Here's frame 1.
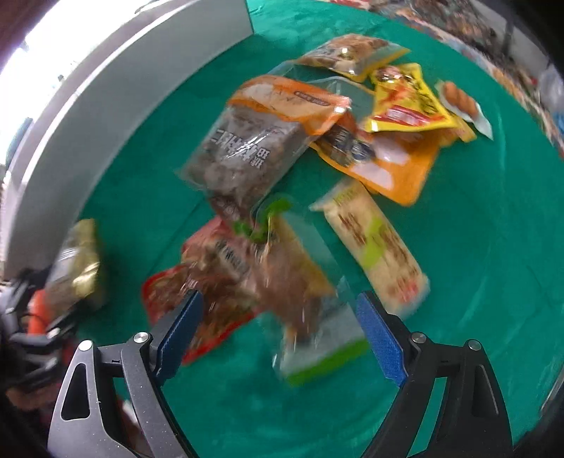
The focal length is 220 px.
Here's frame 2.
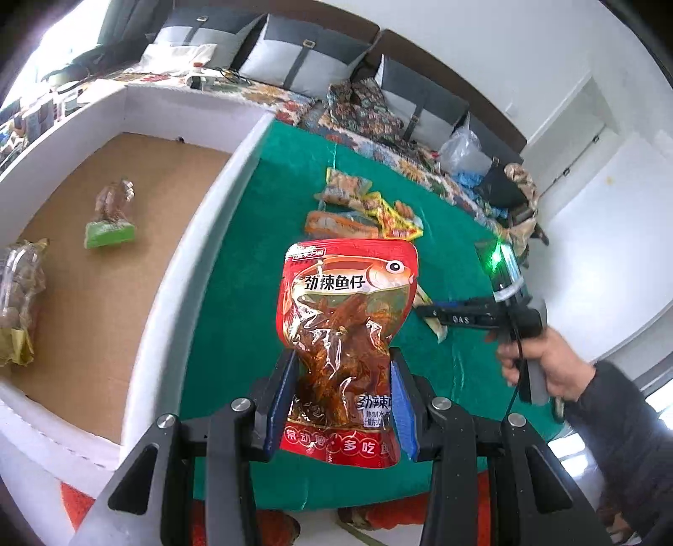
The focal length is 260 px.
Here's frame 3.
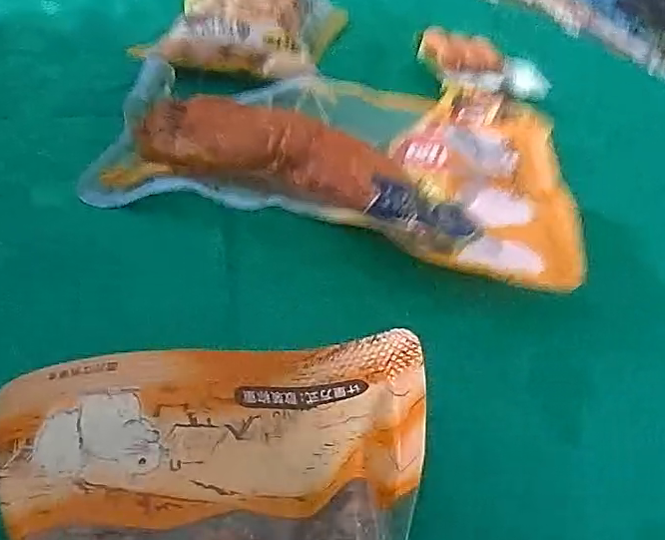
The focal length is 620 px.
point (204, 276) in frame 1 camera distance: 14 cm
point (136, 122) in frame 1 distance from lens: 19 cm
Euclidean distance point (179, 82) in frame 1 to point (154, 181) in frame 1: 13 cm
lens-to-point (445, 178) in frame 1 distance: 15 cm
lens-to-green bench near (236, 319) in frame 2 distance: 23 cm
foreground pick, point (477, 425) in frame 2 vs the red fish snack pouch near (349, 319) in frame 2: Point (477, 425) in frame 2
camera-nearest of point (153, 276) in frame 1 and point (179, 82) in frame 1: Point (153, 276) in frame 1
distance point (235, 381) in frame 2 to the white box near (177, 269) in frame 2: 11 cm
